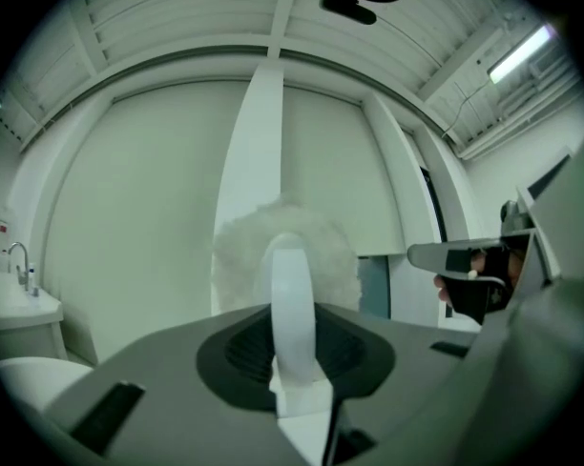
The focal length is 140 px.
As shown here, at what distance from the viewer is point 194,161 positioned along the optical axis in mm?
621

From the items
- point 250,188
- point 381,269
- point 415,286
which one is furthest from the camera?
point 381,269

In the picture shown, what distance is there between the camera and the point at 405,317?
0.690 metres

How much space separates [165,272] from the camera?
486 mm

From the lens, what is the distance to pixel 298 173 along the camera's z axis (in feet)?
2.271

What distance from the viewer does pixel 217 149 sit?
66.4 cm

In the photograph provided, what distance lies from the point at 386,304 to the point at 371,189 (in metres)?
0.804

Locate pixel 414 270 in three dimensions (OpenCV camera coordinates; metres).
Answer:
(0.720, 0.220, 0.679)

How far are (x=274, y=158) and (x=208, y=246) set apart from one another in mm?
439

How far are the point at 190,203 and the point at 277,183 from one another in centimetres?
42.2

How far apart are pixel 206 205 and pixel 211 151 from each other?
1.036 ft

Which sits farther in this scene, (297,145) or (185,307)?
(297,145)

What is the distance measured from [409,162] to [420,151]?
1.031 meters

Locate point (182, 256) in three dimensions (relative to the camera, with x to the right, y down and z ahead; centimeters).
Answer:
(-45.6, 9.9, 51.8)

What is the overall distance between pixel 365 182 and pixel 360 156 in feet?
0.687

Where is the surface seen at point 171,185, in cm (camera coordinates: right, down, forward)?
(-58.9, -23.3, 57.0)

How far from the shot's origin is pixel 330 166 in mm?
753

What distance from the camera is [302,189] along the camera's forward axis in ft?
2.215

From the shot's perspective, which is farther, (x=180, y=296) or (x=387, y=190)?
(x=387, y=190)

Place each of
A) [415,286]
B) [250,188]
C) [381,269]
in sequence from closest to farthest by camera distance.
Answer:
1. [250,188]
2. [415,286]
3. [381,269]

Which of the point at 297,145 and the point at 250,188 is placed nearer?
the point at 250,188

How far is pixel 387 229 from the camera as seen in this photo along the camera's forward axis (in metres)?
0.744

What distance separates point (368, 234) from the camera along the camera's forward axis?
0.699m
